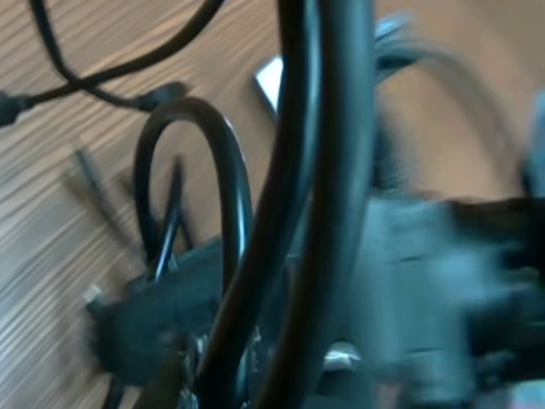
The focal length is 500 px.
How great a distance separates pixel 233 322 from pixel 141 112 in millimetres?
319

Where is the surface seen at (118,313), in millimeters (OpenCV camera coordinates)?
(-42, 30, 134)

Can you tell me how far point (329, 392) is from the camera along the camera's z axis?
13.2 centimetres

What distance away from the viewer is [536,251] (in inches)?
7.35

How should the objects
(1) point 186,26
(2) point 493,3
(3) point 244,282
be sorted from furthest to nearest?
(2) point 493,3 → (1) point 186,26 → (3) point 244,282

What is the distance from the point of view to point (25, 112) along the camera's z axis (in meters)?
0.31

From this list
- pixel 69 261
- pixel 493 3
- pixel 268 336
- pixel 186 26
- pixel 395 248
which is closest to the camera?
pixel 268 336

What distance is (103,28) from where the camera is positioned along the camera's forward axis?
37.7 cm

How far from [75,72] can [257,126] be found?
6.24 inches

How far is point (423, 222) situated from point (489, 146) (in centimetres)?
55.6

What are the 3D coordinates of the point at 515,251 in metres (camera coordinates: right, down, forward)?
(0.086, 0.017, 0.185)

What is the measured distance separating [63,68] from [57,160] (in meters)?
0.07

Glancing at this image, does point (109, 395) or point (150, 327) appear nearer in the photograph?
point (150, 327)

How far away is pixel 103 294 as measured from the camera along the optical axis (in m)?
0.30

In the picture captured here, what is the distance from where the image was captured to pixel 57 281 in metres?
0.29

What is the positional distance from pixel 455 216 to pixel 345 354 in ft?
0.26

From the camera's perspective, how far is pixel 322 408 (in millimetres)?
132

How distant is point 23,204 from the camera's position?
292mm

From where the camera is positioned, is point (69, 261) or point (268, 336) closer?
point (268, 336)

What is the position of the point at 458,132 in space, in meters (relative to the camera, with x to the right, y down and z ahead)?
(0.226, -0.089, 0.628)

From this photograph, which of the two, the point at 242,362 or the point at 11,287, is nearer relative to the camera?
the point at 242,362

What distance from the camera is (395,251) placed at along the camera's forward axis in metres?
0.15
